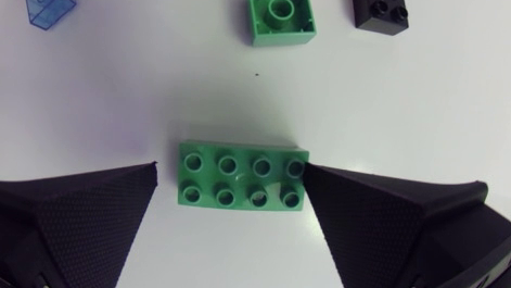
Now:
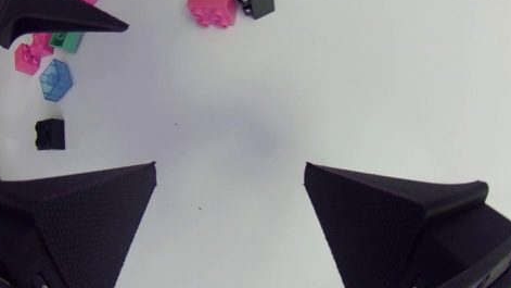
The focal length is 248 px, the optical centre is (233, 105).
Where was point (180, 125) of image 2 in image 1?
[260, 78]
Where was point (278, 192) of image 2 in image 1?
[369, 172]
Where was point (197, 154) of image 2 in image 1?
[283, 121]
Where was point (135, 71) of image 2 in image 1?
out of view
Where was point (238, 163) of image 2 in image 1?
[333, 135]
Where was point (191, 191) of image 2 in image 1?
hidden
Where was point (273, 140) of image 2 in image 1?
[371, 111]
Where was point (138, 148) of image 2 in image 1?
[186, 107]
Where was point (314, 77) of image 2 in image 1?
[407, 49]
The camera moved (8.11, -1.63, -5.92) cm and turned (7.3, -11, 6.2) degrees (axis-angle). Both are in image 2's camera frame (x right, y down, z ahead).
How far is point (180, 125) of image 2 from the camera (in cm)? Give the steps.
In image 1: (260, 78)
Lens distortion: small
With the camera's turn undone = (260, 78) rotated by (-7.3, 11, -6.2) degrees = (308, 104)
Shift in x = 308 − 180 = 128 px
Pixels from centre = 308 − 233 = 75 px
Depth = (focal length × move right − pixels from centre × move ahead) / shift = (248 × 8.11 − 75 × (-5.92)) / 128 = (2011.28 − (-444)) / 128 = 2455.28 / 128 = 19.2 cm
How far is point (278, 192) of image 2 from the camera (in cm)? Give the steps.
In image 1: (369, 172)
Lens distortion: too large to triangulate
Depth ≈ 16.9 cm
